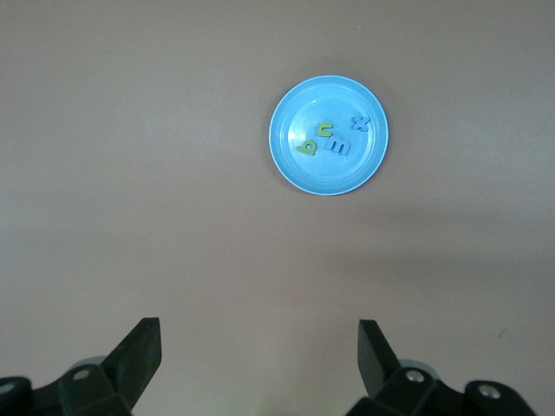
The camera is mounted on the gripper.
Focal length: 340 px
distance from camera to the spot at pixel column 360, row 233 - 60.8cm
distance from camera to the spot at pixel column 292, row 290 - 63.6cm
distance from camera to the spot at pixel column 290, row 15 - 56.8cm
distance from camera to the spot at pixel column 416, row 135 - 57.5cm
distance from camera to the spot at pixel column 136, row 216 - 64.4cm
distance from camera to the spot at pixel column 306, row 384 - 66.0cm
